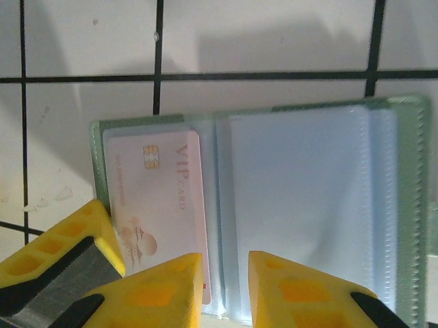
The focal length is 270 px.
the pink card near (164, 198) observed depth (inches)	5
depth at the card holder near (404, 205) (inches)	4
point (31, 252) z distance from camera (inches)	4
